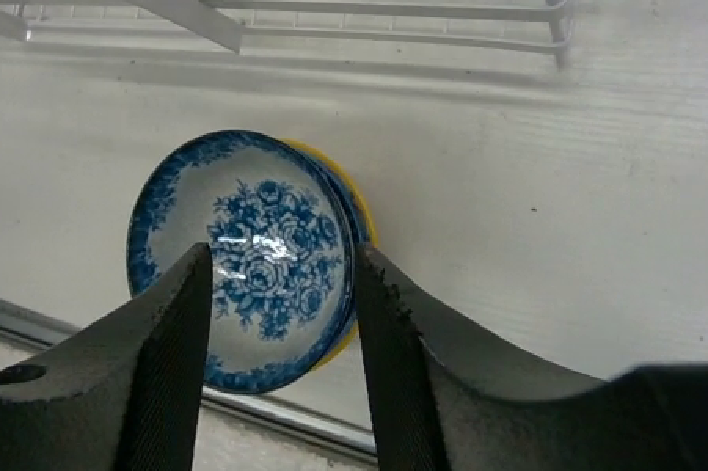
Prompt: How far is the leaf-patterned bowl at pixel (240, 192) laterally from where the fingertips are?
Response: 1.0 inches to the left

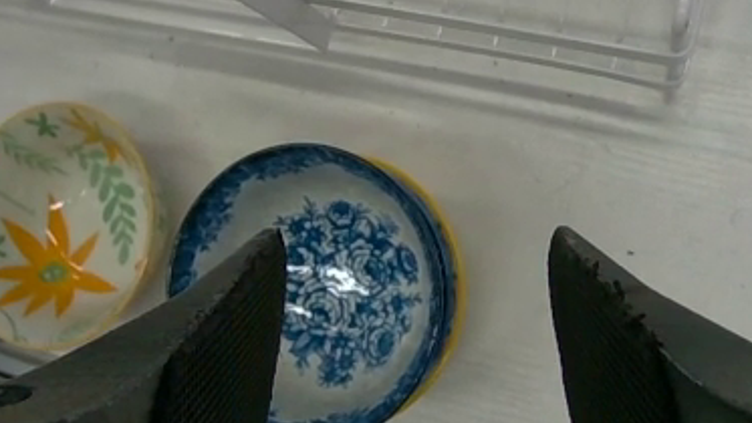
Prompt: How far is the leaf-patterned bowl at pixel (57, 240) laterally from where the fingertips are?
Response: 7.8 inches to the left

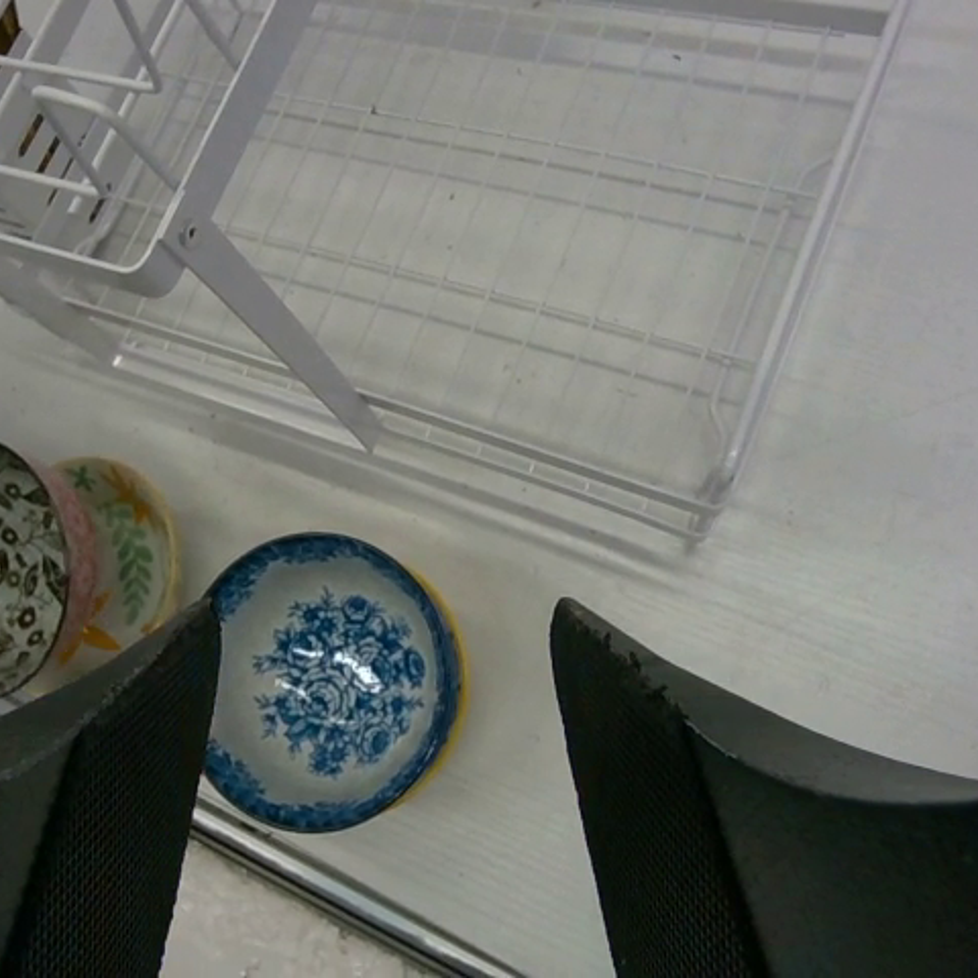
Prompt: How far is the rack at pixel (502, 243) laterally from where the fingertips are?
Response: 2.4 inches to the right

